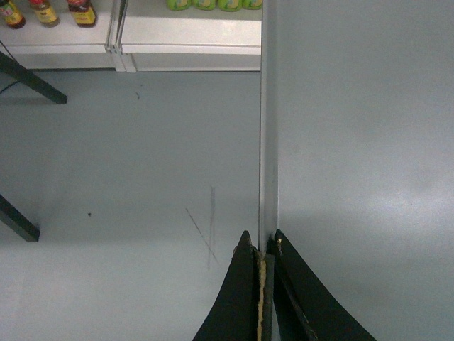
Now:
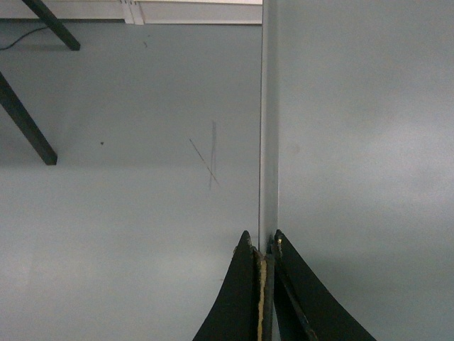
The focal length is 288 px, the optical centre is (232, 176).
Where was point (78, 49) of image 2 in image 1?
[64, 102]
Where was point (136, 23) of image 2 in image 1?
[128, 71]
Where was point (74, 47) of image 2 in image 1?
[59, 101]
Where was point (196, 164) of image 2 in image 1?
[193, 238]
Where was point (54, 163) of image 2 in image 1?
[36, 240]
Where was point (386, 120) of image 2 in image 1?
moved
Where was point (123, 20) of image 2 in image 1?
[113, 68]
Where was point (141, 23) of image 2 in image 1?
[133, 71]
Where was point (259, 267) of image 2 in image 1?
on the gripper
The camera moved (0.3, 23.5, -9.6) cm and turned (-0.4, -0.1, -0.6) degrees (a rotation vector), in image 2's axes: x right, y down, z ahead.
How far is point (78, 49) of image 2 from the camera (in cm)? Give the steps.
In image 1: (64, 102)
Lens distortion: small
With the camera's turn undone = (64, 102) rotated by (0.4, 0.1, 0.6) degrees = (65, 98)
Shift in y = 98 - 49 = 49 px
Pixels from centre = 98 - 176 = -78 px
Depth = (focal length * move down - pixels from centre * move ahead) / shift = (288 * 23.5 - (-78) * (-9.6)) / 49 = (6768 - 748.8) / 49 = 6019.2 / 49 = 122.8 cm
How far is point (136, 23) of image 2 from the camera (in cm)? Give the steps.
In image 1: (128, 71)
Lens distortion: small
With the camera's turn undone = (128, 71) rotated by (0.4, 0.1, 0.6) degrees = (129, 68)
Shift in y = 68 - 23 = 45 px
Pixels from centre = 68 - 176 = -108 px
Depth = (focal length * move down - pixels from centre * move ahead) / shift = (288 * 23.5 - (-108) * (-9.6)) / 45 = (6768 - 1036.8) / 45 = 5731.2 / 45 = 127.4 cm
